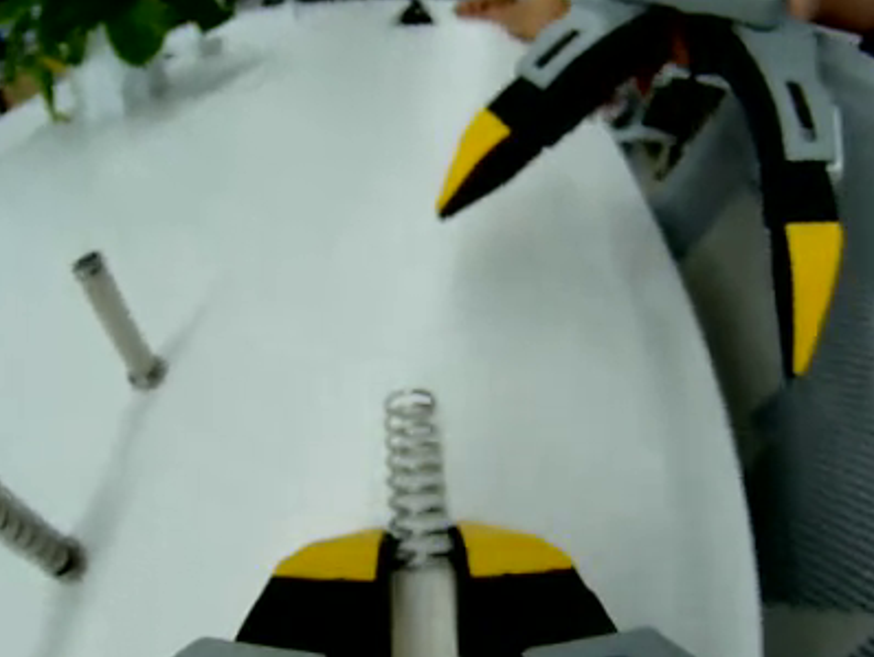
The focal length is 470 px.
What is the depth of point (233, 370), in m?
0.17
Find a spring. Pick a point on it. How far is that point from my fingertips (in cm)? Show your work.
Where the fingertips would meet: at (423, 531), depth: about 11.6 cm
Spring: at (411, 431), depth: about 13.9 cm
Ahead = object depth - fingertip depth = 13.9 - 11.6 = 2.3 cm
Right of the fingertips: about -0.3 cm
Down from the fingertips: about -2.2 cm
Distance = sqrt(ahead^2 + right^2 + down^2) = sqrt(2.3^2 + (-0.3)^2 + (-2.2)^2) = 3.2 cm
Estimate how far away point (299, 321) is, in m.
0.19
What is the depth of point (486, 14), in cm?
84.8
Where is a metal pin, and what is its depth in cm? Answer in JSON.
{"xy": [143, 365], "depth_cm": 15.8}
